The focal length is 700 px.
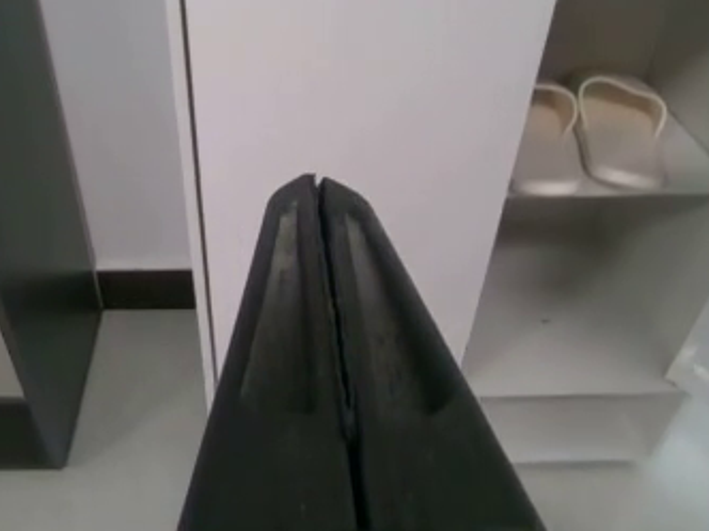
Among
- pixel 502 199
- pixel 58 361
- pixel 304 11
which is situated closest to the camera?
pixel 304 11

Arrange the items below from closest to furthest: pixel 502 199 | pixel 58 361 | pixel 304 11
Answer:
pixel 304 11 → pixel 502 199 → pixel 58 361

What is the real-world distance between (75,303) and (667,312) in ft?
2.154

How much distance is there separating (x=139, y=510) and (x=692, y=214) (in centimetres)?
64.6

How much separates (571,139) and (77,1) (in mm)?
507

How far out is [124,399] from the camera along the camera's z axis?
865mm

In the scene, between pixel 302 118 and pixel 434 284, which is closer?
pixel 302 118

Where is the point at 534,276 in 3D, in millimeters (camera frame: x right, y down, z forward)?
(207, 11, 881)

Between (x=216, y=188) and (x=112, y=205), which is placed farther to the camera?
(x=112, y=205)

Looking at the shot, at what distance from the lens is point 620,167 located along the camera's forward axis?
678 mm

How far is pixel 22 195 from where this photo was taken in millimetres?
655

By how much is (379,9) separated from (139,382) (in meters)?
0.593

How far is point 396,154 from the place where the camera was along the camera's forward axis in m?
0.547

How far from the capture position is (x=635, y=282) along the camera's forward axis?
2.820 ft

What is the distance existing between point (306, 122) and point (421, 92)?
0.084 metres

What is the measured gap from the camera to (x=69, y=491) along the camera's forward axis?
30.81 inches

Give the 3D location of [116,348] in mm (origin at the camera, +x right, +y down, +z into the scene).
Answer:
(-315, 110, 921)

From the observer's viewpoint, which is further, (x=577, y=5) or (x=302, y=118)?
(x=577, y=5)

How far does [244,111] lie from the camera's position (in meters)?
0.504

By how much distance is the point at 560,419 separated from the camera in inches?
34.27

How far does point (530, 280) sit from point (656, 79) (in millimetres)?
255

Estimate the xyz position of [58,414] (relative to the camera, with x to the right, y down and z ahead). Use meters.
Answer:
(-0.331, 0.168, 0.775)

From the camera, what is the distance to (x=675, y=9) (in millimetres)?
767
